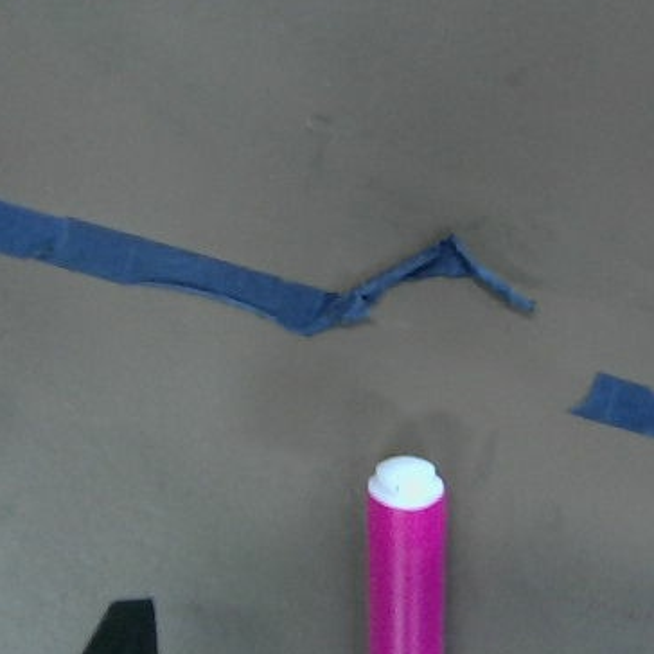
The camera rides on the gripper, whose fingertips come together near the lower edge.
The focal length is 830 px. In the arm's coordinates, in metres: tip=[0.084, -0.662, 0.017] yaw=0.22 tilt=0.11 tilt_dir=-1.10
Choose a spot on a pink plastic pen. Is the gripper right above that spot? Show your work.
Pink plastic pen: at (406, 491)
Where the gripper would land: (403, 594)
Offset right in the image ≈ 0.001 m
Offset up in the image ≈ 0.023 m
Image right, in the arm's axes = (cos(yaw), sin(yaw)) = (cos(0.22), sin(0.22)) = (0.976, 0.218)
Image up, in the arm's axes = (-sin(yaw), cos(yaw)) = (-0.218, 0.976)
Move = offset right × image right + offset up × image up = 0.001 × (0.976, 0.218) + 0.023 × (-0.218, 0.976) = (-0.004, 0.023) m
Target = tip + move = (0.084, -0.662) + (-0.004, 0.023) = (0.080, -0.639) m
Length of the move = √((-0.004)² + 0.023²) = 0.023 m
Lined up (within 0.02 m)? 0.023 ≥ 0.02, so no
